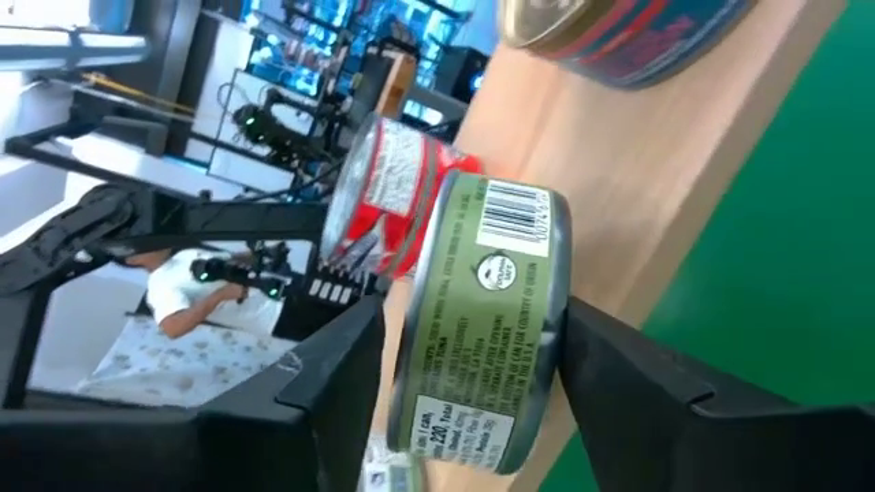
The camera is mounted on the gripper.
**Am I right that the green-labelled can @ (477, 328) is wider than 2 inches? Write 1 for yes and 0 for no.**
0

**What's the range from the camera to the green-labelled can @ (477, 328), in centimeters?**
9.8

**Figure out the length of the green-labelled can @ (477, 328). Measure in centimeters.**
7.1

